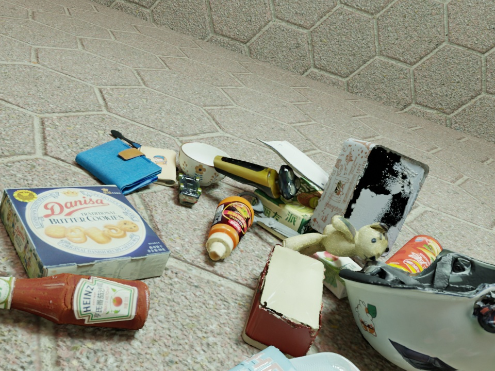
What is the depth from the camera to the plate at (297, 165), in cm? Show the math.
Edges: (264, 141), (323, 190)
Physical size parallel to the image plane ≈ 14.7 cm
Size in pixels = √((323 - 264)² + (190 - 141)²) = 77 px
Focal length ≈ 470 px
Distance from the camera = focal length × physical size / size in pixels = 470 × 14.7 / 77 = 89.7 cm
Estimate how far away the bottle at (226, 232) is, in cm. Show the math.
Edges: (239, 196), (218, 260)
Physical size parallel to the image plane ≈ 11.1 cm
Size in pixels = √((239 - 218)² + (260 - 196)²) = 67 px
Distance from the camera = focal length × physical size / size in pixels = 470 × 11.1 / 67 = 77.9 cm
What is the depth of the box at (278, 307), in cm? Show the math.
Edges: (291, 249), (261, 349)
Physical size parallel to the image plane ≈ 14.2 cm
Size in pixels = √((291 - 261)² + (349 - 249)²) = 104 px
Distance from the camera = focal length × physical size / size in pixels = 470 × 14.2 / 104 = 64.2 cm
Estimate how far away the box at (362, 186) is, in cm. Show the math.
Edges: (359, 139), (319, 232)
Physical size parallel to the image plane ≈ 18.2 cm
Size in pixels = √((359 - 319)² + (232 - 139)²) = 101 px
Distance from the camera = focal length × physical size / size in pixels = 470 × 18.2 / 101 = 84.7 cm
